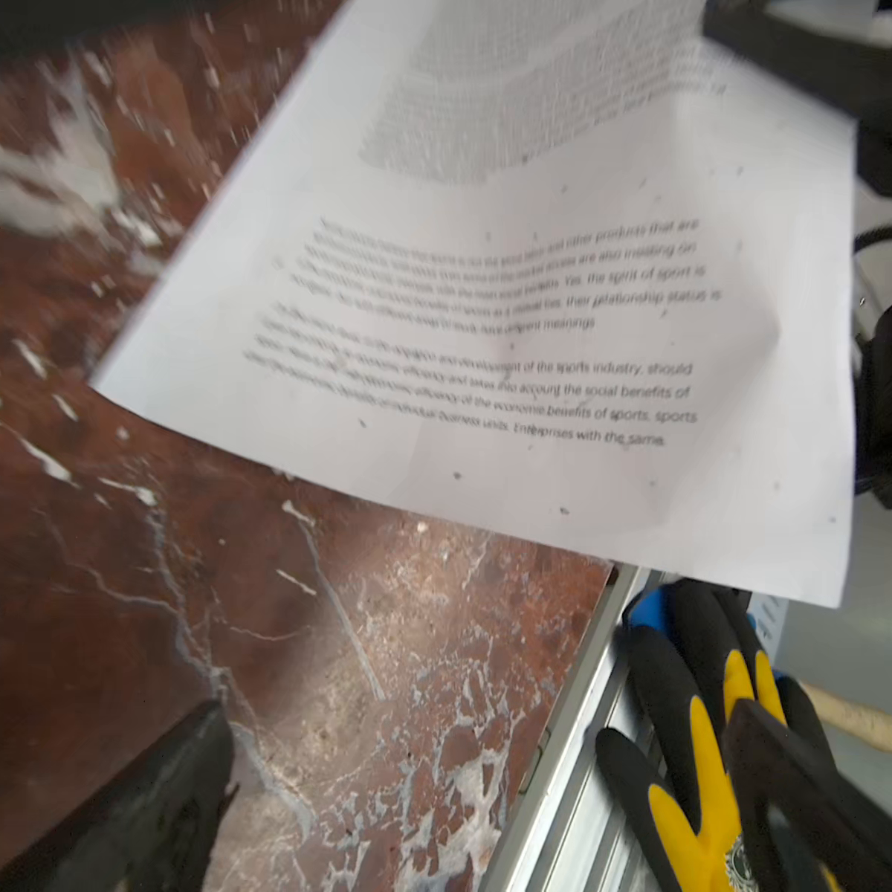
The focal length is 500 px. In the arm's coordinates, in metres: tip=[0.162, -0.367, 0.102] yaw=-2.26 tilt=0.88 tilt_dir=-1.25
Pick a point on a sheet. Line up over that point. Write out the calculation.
Sheet: pixel (502, 299)
Going straight down, the gripper lands at: (323, 667)
Error right in the image ≈ 0.041 m
Error up in the image ≈ 0.117 m
Image right, in the arm's axes = (cos(yaw), sin(yaw)) = (cos(-2.26), sin(-2.26)) = (-0.636, -0.772)
Image up, in the arm's axes = (-sin(yaw), cos(yaw)) = (0.772, -0.636)
Move = error right · image right + error up · image up = 0.041 · (-0.636, -0.772) + 0.117 · (0.772, -0.636) = (0.064, -0.106) m
Goal = tip + move = (0.162, -0.367) + (0.064, -0.106) = (0.226, -0.473) m
Distance to move = √(0.064² + (-0.106)²) = 0.124 m
Lined up to begin with (within 0.02 m)? 0.124 ≥ 0.02, so no
